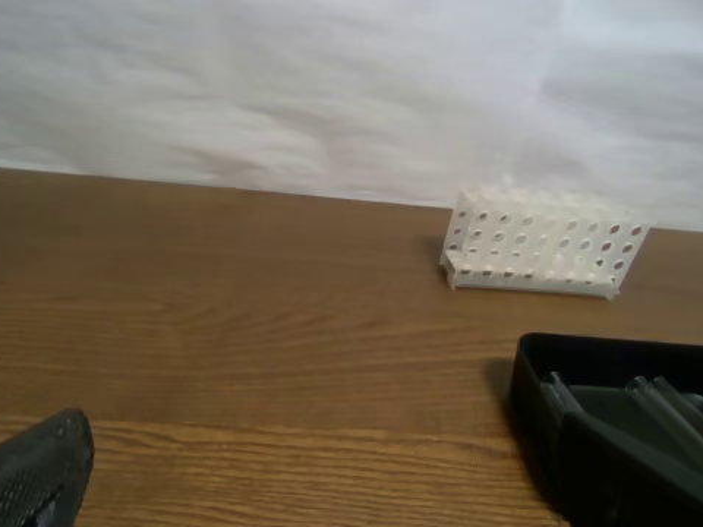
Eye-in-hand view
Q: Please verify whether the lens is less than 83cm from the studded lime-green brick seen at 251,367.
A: can't see any studded lime-green brick
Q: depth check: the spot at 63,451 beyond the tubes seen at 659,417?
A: no
